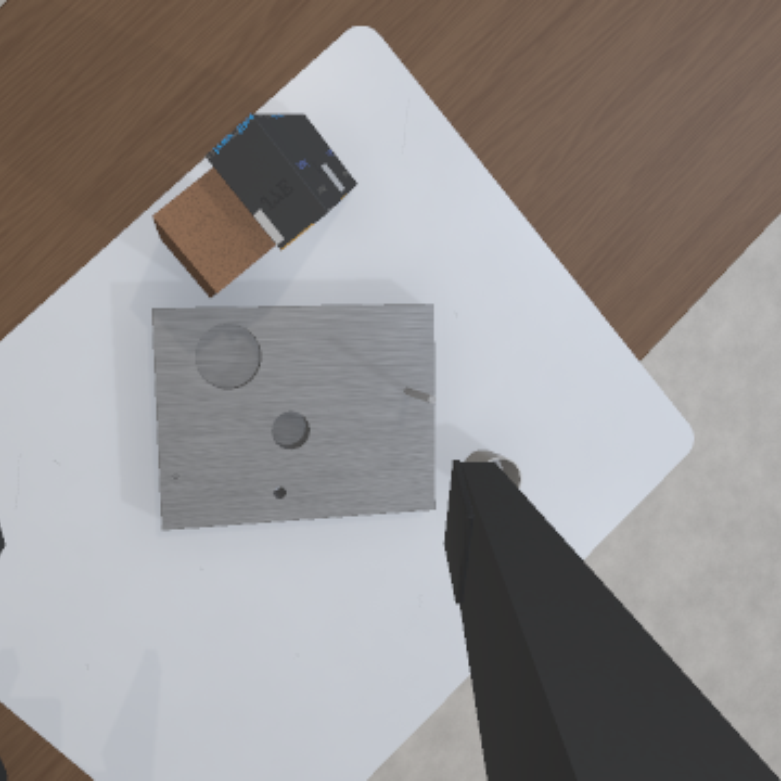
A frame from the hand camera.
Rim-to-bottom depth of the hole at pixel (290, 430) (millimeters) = 20
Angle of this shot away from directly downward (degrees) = 16
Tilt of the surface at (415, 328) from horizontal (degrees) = 0
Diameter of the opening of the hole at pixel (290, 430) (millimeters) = 27
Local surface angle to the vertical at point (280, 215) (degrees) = 67
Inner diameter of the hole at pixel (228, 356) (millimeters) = 45
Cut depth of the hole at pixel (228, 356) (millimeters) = 13
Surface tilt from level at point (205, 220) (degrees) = 0
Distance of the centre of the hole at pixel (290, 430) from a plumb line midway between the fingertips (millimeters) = 81
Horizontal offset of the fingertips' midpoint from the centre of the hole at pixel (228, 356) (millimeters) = 22
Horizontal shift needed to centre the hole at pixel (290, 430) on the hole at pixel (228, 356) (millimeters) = 67
